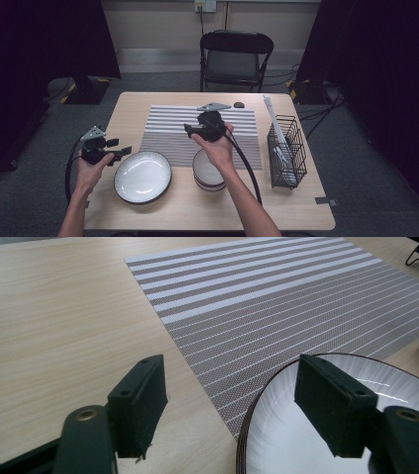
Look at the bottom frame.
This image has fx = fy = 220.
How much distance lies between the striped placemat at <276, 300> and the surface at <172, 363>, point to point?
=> 175 millimeters.
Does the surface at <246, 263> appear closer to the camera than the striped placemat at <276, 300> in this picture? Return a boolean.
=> False
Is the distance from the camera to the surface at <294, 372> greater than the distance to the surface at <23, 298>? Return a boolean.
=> False
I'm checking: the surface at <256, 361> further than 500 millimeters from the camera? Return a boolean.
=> False
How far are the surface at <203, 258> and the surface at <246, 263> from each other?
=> 71 millimeters.
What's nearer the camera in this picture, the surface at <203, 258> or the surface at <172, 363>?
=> The surface at <172, 363>.
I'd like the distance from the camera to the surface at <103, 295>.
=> 259 millimeters.
